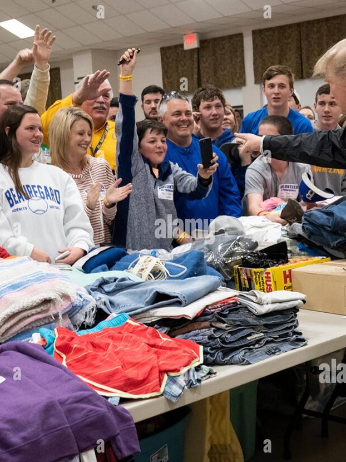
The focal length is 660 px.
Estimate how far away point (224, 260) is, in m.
2.92
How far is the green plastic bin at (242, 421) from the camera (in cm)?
297.3
